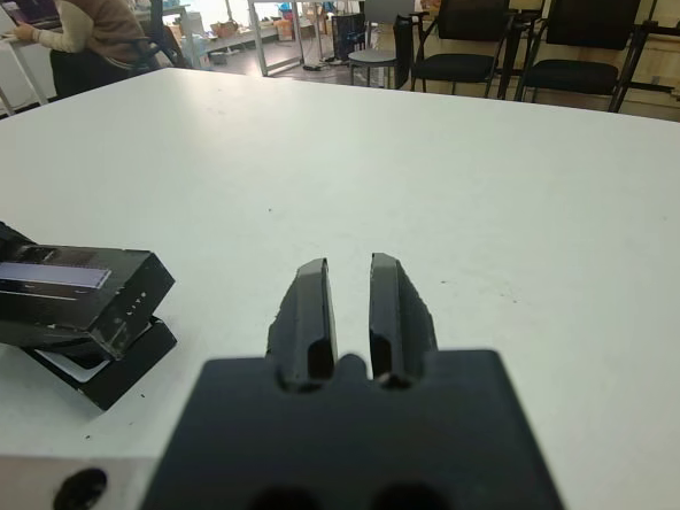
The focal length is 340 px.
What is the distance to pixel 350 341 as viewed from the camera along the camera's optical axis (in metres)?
0.20

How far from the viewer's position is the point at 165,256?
27.7 cm

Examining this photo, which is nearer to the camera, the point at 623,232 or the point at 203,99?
the point at 623,232

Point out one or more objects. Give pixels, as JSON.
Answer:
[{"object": "seated person", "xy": [89, 30]}]

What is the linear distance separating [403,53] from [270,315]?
2.46 meters

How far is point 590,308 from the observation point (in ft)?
0.65

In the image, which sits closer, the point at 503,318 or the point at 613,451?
the point at 613,451

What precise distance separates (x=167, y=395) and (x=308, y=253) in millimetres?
132

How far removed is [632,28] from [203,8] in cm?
353.5

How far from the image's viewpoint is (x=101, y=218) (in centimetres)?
33.2

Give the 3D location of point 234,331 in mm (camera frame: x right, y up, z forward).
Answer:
(-64, -47, 211)

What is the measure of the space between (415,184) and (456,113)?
212 mm

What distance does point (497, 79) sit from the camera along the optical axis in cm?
212.9

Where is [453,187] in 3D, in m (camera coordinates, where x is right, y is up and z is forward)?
(0.108, 0.064, 0.325)

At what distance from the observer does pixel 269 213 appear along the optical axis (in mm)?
316

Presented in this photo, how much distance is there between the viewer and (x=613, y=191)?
298 mm

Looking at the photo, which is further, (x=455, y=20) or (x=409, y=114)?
(x=455, y=20)

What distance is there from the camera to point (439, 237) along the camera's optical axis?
0.27m
